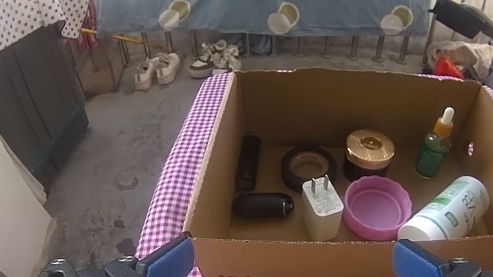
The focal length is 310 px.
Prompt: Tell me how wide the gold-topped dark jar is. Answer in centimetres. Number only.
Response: 5.0

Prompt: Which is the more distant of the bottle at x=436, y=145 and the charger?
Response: bottle

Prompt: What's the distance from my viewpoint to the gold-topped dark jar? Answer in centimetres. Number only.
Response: 32.4

